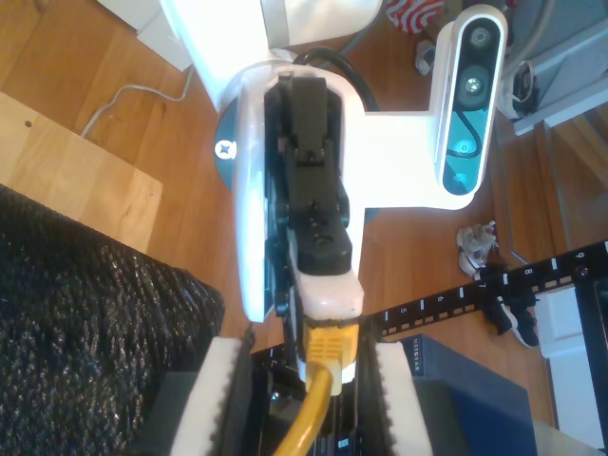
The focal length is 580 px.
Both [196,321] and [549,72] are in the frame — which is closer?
[196,321]

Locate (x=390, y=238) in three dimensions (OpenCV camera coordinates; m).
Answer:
(0.342, 0.057, 2.475)

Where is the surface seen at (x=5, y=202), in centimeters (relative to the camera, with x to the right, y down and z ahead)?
(-27.3, -2.0, 52.0)

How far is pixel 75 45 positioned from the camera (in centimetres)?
165.9

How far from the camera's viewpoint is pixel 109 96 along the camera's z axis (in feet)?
5.55

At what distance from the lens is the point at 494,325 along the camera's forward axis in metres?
2.88

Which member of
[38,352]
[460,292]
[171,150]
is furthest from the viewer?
[171,150]

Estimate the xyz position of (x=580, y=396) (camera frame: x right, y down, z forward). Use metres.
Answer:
(1.310, 0.831, 2.832)

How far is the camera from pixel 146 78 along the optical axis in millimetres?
1818

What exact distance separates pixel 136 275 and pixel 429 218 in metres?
2.31

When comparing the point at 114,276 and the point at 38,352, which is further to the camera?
the point at 114,276

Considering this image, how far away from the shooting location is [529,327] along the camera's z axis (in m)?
2.92

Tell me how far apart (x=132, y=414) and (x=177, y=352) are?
7.6 centimetres

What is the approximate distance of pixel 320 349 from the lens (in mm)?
125

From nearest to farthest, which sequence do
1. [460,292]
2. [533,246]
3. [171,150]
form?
[460,292]
[171,150]
[533,246]

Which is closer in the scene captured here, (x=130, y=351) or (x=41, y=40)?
(x=130, y=351)

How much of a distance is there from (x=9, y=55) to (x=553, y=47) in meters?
2.94

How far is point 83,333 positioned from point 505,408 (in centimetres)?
43.5

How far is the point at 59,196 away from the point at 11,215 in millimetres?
150

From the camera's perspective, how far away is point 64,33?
1.64 meters

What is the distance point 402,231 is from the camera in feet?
8.40

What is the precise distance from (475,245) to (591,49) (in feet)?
4.43

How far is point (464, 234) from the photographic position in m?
2.94
